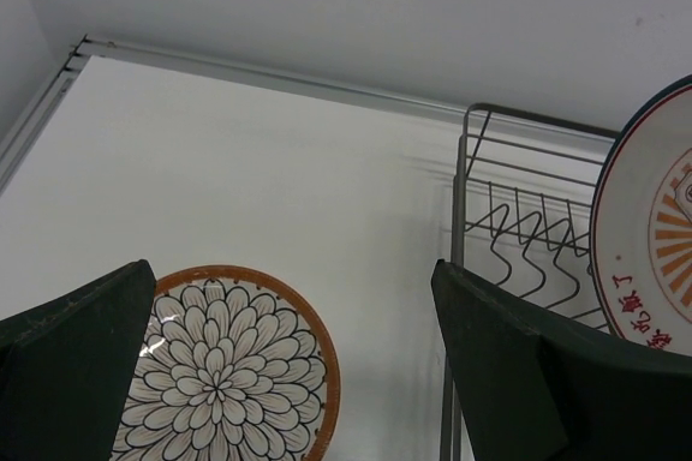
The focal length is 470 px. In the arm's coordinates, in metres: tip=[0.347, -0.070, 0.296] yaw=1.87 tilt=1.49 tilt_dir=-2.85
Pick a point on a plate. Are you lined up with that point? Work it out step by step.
Plate: at (228, 419)
Going straight down, the gripper lands at: (257, 441)
Error right in the image ≈ -0.024 m
Error up in the image ≈ 0.016 m
Image right, in the arm's axes = (cos(yaw), sin(yaw)) = (cos(1.87), sin(1.87)) = (-0.295, 0.956)
Image up, in the arm's axes = (-sin(yaw), cos(yaw)) = (-0.956, -0.295)
Move = error right · image right + error up · image up = -0.024 · (-0.295, 0.956) + 0.016 · (-0.956, -0.295) = (-0.008, -0.028) m
Target = tip + move = (0.347, -0.070) + (-0.008, -0.028) = (0.339, -0.098) m
Length of the move = √((-0.008)² + (-0.028)²) = 0.029 m
Lined up (within 0.02 m)? 0.029 ≥ 0.02, so no
